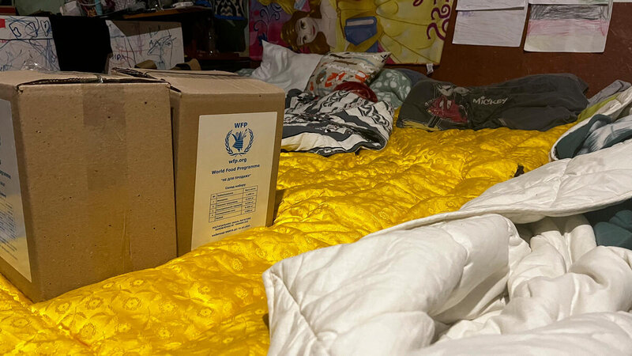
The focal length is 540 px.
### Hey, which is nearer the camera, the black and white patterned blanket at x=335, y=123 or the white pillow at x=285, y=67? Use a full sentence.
Of the two, the black and white patterned blanket at x=335, y=123 and the white pillow at x=285, y=67, the one nearest the camera is the black and white patterned blanket.

